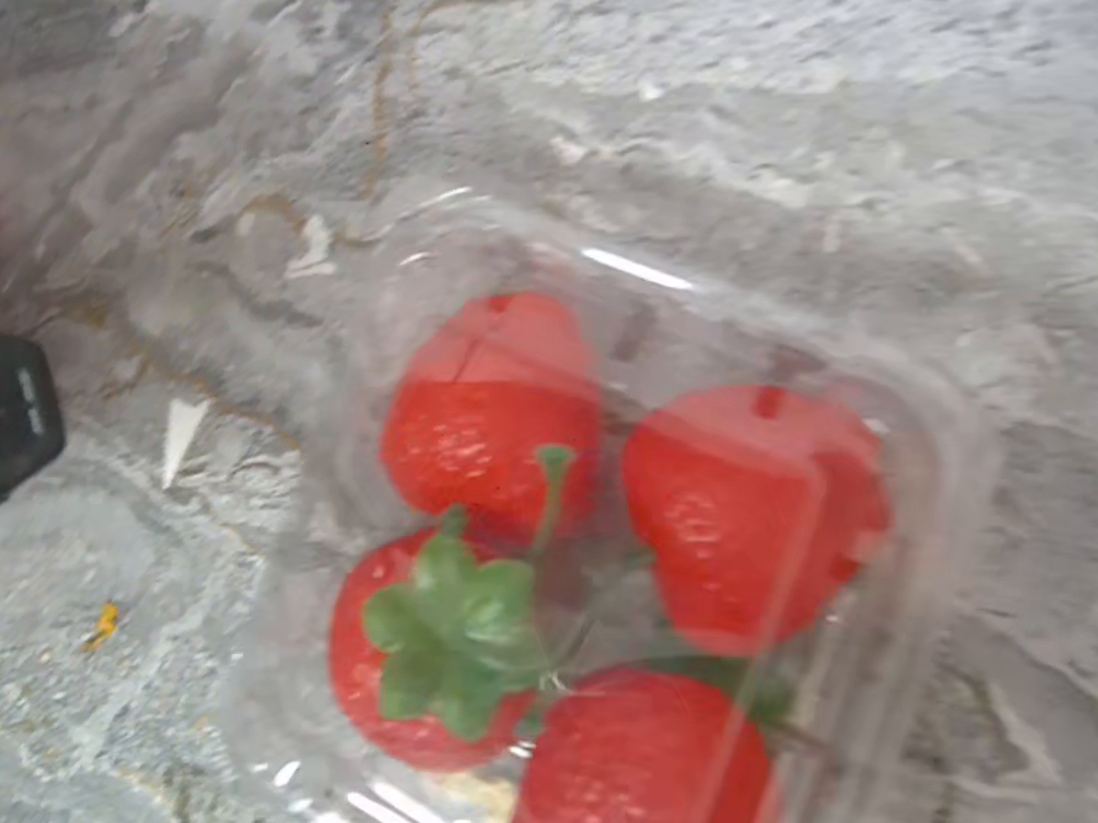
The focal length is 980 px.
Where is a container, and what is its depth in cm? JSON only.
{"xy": [788, 472], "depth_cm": 14.7}
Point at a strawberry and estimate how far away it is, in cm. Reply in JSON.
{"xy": [651, 769], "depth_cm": 14.2}
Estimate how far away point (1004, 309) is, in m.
0.172
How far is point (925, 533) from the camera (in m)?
0.172
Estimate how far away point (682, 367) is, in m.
0.189
